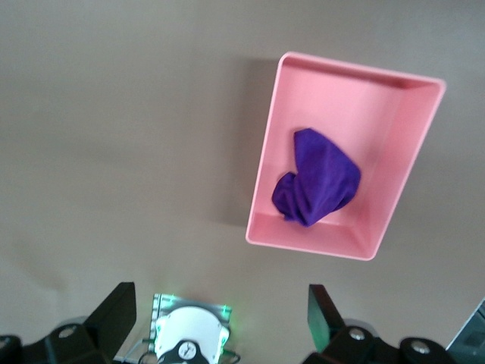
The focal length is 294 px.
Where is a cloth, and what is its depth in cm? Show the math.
Location: (318, 185)
Edge pixels: (302, 225), (332, 142)
Size in the image = √((332 - 302)² + (225 - 142)²) = 88 px
True size ≈ 16.1 cm
Depth = focal length · true size / size in the image = 294 · 16.1 / 88 = 53.8 cm
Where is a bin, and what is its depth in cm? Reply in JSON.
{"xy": [413, 144], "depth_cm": 45.9}
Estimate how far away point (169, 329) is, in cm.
69.1
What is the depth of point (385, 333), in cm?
74.8
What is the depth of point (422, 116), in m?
0.447
